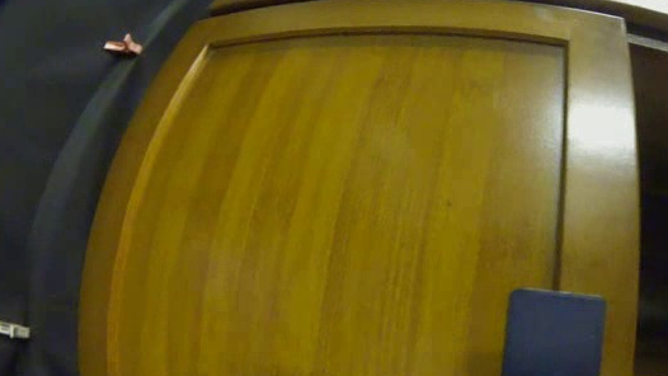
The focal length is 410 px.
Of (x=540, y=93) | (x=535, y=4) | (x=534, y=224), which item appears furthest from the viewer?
(x=535, y=4)

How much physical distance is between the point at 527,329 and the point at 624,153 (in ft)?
0.327

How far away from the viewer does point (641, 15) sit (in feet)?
0.534

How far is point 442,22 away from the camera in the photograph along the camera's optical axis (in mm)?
190

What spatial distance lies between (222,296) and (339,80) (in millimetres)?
120

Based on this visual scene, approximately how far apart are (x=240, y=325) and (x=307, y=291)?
36 mm

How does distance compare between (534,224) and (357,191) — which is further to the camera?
(357,191)

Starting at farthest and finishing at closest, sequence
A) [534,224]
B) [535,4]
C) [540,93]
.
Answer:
1. [535,4]
2. [540,93]
3. [534,224]

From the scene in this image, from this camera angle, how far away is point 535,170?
14.5 cm

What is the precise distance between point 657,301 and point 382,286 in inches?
16.77

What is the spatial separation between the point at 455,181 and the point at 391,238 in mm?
35

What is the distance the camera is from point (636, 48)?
0.172m

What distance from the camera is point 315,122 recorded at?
18.6cm

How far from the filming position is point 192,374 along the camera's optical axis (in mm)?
161

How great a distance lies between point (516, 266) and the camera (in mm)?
133

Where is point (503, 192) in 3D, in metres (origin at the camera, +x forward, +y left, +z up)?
(0.146, -0.064, -0.001)

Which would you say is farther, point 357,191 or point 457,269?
point 357,191

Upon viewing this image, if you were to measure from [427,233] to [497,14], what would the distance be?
0.135 m

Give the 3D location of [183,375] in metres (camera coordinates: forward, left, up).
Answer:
(0.162, 0.078, -0.087)

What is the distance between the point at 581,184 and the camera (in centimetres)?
13.5

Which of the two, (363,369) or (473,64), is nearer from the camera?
(363,369)

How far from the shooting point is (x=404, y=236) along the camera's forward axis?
0.497 feet

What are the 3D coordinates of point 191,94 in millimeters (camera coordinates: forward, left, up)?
(224, 88, 63)
